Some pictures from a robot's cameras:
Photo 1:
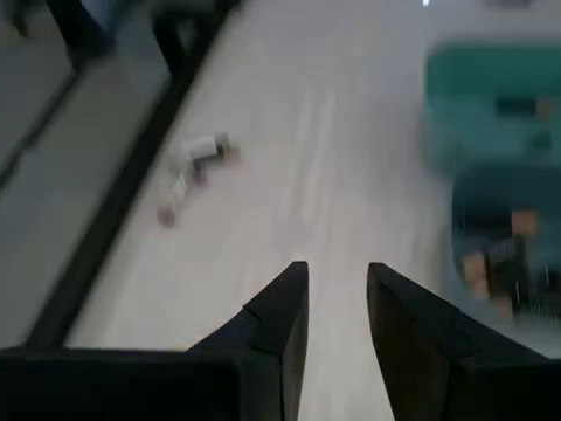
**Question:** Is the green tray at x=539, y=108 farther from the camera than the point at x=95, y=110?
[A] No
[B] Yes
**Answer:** A

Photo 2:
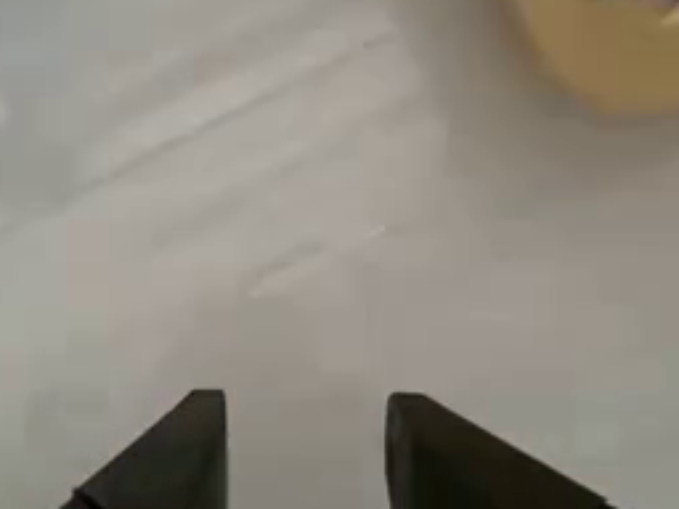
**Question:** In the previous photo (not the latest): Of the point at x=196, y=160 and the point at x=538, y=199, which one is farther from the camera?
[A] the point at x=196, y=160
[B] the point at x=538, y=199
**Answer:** A

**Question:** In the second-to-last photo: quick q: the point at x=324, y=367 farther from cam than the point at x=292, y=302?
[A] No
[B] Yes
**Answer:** B

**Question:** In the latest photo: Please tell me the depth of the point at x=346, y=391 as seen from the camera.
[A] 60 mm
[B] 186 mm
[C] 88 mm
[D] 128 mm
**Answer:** B

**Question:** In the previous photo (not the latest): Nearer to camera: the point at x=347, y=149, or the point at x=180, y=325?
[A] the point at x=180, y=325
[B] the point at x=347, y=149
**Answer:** A

